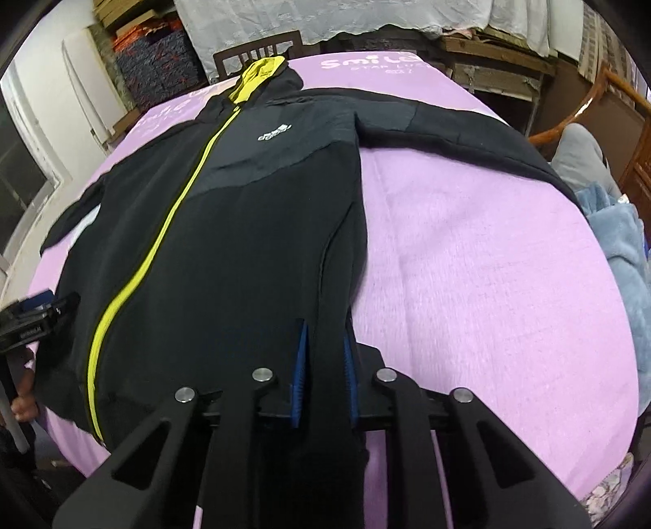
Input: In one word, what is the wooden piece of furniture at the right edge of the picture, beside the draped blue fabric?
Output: Chair
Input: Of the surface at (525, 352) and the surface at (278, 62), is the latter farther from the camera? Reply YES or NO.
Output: YES
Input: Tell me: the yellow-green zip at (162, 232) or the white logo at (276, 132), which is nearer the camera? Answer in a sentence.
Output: The yellow-green zip at (162, 232) and the white logo at (276, 132) differ in depth, and the closer of them is the yellow-green zip.
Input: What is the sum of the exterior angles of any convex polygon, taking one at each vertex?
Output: The exterior angles of any convex polygon sum to 360 degrees.
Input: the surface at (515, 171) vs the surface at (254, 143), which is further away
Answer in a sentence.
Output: Comparing how far the surface at (515, 171) and the surface at (254, 143) are from the camera, the farther is the surface at (254, 143).
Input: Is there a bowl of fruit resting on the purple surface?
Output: No, there is no bowl of fruit on the purple surface.
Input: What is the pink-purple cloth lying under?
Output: The cloth is lying under a black jacket.
